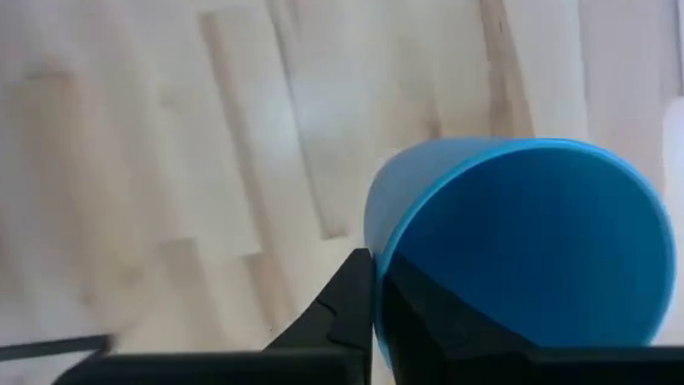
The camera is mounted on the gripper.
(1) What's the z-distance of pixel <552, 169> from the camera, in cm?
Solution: 12.0 cm
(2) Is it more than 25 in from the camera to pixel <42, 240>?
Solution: no
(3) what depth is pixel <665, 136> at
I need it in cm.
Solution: 24.0 cm
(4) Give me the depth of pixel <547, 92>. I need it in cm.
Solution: 23.8 cm
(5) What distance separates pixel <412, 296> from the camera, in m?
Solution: 0.077 m
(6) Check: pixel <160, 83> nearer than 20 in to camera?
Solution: yes
